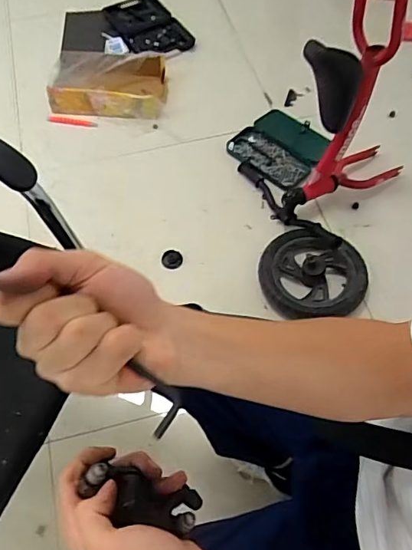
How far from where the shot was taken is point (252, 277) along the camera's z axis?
1248 mm

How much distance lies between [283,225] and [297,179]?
0.569ft

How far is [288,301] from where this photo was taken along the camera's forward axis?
1145 millimetres

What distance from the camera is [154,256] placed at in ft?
4.140

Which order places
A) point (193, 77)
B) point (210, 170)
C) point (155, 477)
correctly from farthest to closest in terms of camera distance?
1. point (193, 77)
2. point (210, 170)
3. point (155, 477)

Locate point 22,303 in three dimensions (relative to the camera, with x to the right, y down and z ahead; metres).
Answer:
(-0.097, 0.015, 0.253)

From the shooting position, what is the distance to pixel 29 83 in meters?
1.672

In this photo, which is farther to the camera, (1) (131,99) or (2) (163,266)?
(1) (131,99)

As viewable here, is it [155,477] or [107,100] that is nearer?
[155,477]

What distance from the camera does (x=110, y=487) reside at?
1.052 feet

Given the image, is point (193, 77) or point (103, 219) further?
point (193, 77)

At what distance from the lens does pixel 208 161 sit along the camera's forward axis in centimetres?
144.2

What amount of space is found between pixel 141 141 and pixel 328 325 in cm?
122.4

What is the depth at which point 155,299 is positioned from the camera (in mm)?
302

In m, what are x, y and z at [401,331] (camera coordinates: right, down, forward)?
(0.161, 0.047, 0.397)

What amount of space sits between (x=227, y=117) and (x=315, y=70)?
49.4 centimetres

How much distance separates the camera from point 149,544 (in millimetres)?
289

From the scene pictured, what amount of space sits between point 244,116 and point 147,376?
1365 millimetres

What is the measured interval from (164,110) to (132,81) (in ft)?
0.476

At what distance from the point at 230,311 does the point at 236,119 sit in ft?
2.077

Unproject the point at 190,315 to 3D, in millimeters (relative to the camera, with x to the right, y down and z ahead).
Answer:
(-11, 28, 333)

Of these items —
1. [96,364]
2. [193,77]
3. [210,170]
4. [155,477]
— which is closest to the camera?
[96,364]

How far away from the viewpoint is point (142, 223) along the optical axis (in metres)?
1.302
